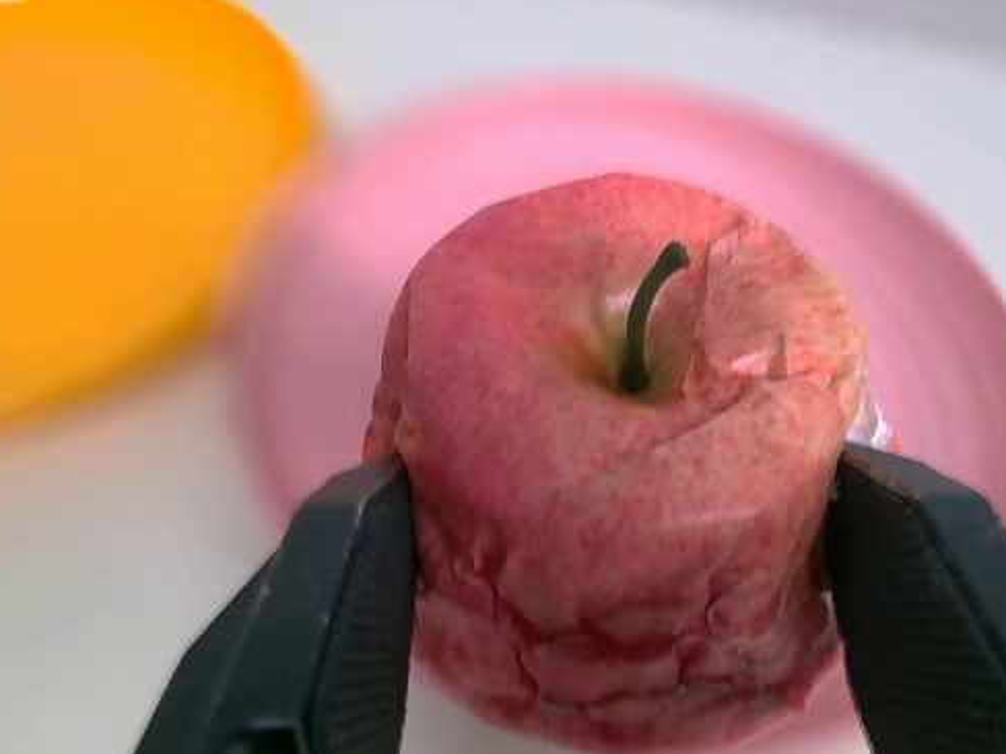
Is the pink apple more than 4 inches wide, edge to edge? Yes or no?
no
